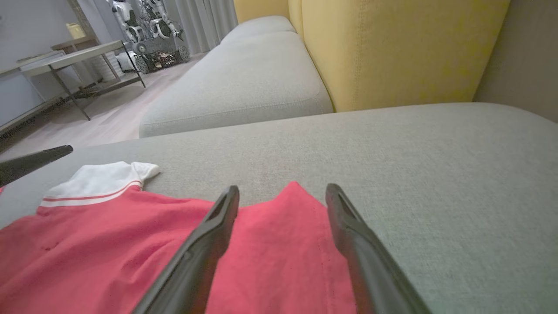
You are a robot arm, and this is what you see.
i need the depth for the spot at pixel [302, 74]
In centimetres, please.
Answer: That's 65 centimetres.
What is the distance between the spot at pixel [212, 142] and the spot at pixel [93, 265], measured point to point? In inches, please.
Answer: My estimate is 9 inches.
